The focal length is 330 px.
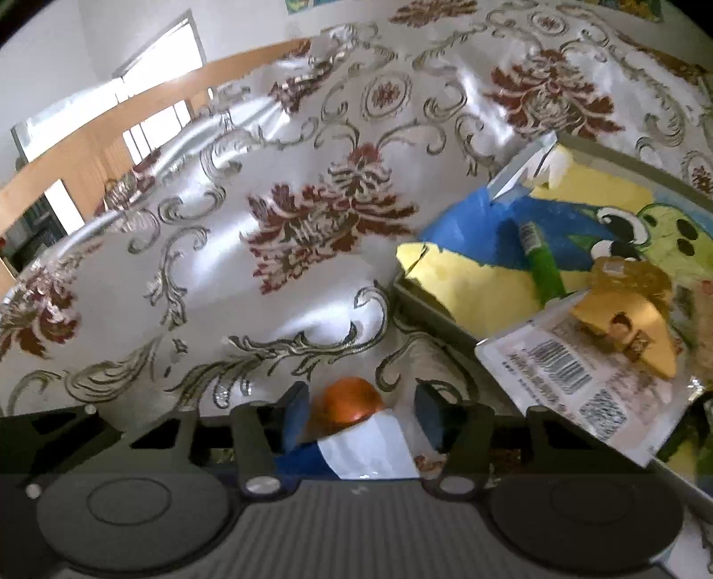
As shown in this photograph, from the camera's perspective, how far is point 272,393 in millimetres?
181

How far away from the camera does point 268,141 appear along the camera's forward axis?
35.8cm

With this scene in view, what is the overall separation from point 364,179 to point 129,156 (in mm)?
382

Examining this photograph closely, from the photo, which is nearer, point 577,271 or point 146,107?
point 577,271

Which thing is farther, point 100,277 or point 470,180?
point 470,180

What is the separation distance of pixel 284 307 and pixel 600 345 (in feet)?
0.605

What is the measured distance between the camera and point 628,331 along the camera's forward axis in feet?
0.380

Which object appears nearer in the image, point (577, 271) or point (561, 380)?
point (561, 380)

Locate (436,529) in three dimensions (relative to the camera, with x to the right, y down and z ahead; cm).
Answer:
(1.2, 3.6, 4.4)

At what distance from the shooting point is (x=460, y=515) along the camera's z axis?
1.84 inches

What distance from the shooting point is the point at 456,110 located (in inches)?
11.43

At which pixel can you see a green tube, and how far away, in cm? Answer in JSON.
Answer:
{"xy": [542, 263], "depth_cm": 19.6}

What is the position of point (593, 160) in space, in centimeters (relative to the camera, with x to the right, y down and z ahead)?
(22.6, -14.5, 23.9)

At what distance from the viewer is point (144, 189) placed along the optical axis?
1.033 feet

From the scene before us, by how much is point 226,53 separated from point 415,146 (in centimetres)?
116.6

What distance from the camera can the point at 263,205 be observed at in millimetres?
295

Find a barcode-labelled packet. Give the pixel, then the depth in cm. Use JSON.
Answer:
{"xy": [575, 379], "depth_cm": 12.3}

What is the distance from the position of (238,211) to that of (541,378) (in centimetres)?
27.2

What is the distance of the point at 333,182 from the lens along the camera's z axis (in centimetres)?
31.9
